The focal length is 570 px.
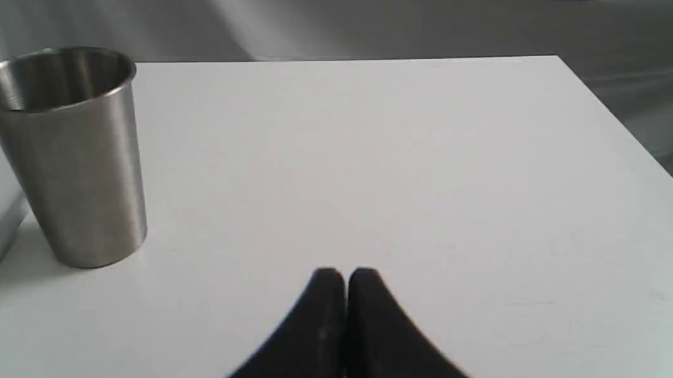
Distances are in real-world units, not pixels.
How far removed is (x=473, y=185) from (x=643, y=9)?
75.9 centimetres

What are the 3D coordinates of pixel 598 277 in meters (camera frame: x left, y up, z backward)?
(-0.170, -0.057, -0.370)

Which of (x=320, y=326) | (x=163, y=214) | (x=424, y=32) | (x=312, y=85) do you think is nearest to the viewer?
(x=320, y=326)

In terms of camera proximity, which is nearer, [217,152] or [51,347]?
[51,347]

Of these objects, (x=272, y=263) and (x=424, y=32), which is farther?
(x=424, y=32)

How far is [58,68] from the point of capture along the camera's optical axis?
0.359 m

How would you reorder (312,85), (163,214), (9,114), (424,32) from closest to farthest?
(9,114) → (163,214) → (312,85) → (424,32)

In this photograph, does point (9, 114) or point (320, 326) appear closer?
point (320, 326)

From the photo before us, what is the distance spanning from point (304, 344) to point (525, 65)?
64.5cm

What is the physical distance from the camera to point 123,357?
0.309 m

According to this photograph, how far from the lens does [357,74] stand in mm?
638

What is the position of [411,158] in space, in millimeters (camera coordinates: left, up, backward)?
(-65, 26, -488)

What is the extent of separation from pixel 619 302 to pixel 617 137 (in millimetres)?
223

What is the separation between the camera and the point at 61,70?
35.9 centimetres

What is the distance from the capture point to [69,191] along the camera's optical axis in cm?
32.7

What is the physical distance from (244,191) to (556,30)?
79.4 cm

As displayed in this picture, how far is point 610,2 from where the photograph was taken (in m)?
0.990

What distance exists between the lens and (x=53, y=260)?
371mm

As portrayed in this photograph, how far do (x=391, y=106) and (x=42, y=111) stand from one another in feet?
1.137

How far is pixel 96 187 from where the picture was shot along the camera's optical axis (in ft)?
1.092

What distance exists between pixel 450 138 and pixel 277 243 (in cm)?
20.9

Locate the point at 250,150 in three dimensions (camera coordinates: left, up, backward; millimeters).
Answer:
(75, 34, -495)

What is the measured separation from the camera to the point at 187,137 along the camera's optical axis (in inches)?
20.06
